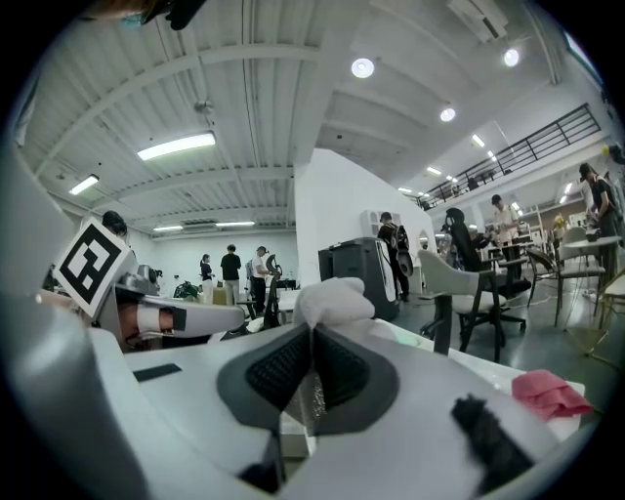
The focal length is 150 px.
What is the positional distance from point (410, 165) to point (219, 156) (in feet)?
23.752

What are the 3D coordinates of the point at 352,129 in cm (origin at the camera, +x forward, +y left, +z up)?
(464.9, -142.2, 475.0)

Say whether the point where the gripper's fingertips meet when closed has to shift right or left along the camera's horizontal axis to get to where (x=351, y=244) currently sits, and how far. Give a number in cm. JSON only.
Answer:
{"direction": "right", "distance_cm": 40.2}

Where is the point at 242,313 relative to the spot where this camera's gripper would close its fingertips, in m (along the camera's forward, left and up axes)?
(0.040, 0.074, -0.016)

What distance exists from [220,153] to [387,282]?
3.021 meters

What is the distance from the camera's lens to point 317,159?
9.876 feet

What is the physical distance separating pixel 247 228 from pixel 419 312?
185.33 inches

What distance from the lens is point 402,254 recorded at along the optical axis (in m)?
2.186

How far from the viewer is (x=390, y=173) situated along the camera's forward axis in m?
6.471

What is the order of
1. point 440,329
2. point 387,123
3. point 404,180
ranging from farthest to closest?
point 404,180, point 387,123, point 440,329

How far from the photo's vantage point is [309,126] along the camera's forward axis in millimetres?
1413

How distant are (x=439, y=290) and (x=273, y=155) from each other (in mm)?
2688

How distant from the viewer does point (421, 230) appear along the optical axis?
358.2 cm

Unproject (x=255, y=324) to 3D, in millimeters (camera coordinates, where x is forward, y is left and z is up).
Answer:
(1353, 615, -750)

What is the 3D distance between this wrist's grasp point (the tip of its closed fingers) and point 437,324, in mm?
322

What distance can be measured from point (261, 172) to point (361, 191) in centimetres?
222.9

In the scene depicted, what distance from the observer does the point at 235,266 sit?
10.530 ft

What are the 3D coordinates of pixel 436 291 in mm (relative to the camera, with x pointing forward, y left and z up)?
(735, -739, -245)

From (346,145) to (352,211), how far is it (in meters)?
4.550

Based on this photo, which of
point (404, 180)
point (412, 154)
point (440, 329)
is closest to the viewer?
point (440, 329)

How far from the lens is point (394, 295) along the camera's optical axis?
1649 millimetres

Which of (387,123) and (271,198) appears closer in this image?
(271,198)

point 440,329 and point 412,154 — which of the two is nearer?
point 440,329

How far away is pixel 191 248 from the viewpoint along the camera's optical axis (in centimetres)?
384.1

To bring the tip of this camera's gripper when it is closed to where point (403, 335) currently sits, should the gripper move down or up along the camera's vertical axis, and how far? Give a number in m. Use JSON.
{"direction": "down", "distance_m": 0.220}

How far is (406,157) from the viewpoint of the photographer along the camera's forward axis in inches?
213.87

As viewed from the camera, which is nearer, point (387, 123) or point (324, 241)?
point (324, 241)
